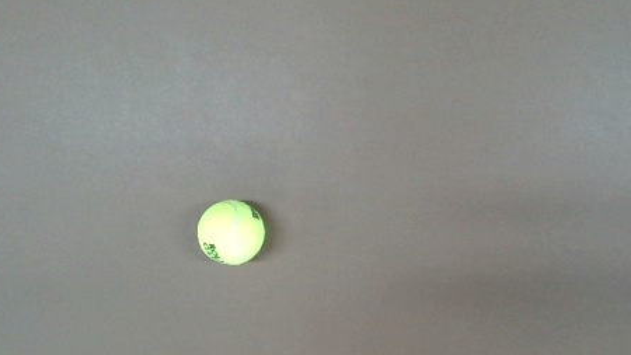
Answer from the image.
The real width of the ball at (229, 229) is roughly 7 centimeters.
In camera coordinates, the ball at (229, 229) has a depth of 55 centimeters.
